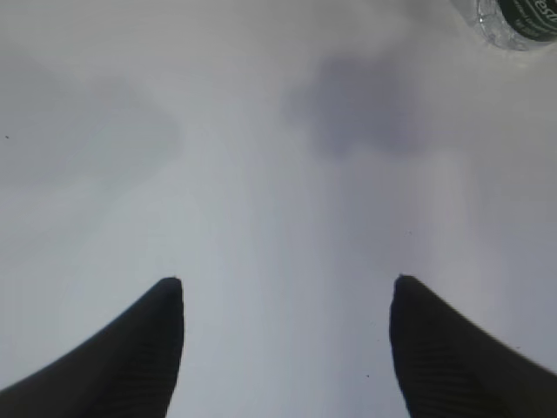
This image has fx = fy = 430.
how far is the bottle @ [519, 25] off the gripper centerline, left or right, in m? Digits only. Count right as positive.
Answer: 0.139
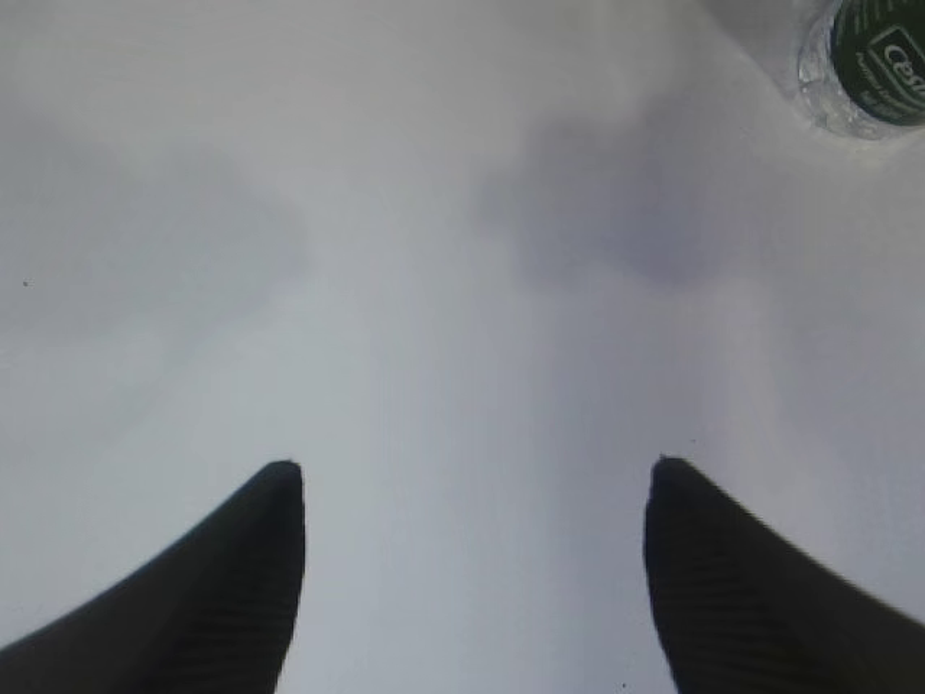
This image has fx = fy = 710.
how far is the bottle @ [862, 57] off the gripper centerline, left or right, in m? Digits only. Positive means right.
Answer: 0.136
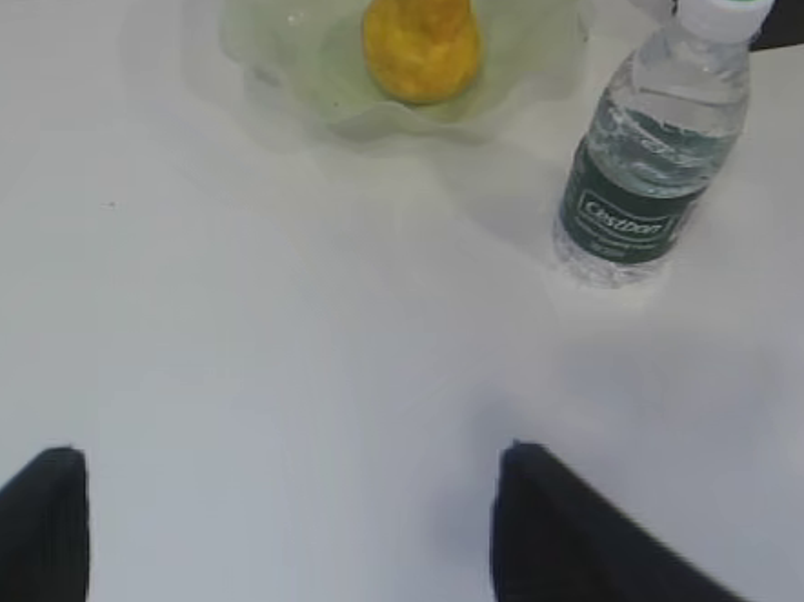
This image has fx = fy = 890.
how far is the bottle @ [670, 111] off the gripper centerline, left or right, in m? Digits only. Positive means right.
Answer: 0.160
